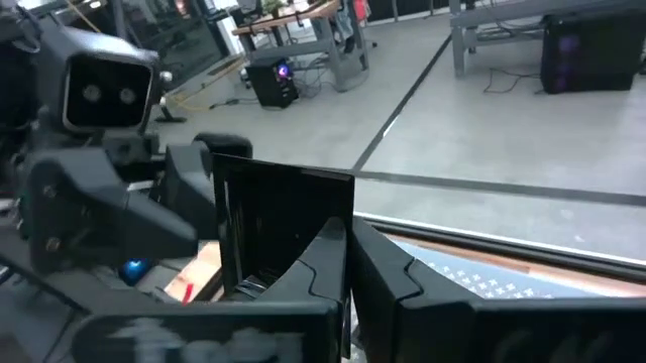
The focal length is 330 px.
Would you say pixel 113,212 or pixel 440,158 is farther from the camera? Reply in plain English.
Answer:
I'd go with pixel 440,158.
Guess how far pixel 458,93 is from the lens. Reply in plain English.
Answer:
2.733 m from the camera.
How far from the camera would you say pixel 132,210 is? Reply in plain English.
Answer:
The camera is 0.139 m from pixel 132,210.
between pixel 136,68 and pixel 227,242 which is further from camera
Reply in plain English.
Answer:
Farther: pixel 136,68
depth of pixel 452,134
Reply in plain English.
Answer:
About 2.313 m.
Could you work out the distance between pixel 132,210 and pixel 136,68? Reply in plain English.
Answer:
Roughly 0.092 m in a straight line.
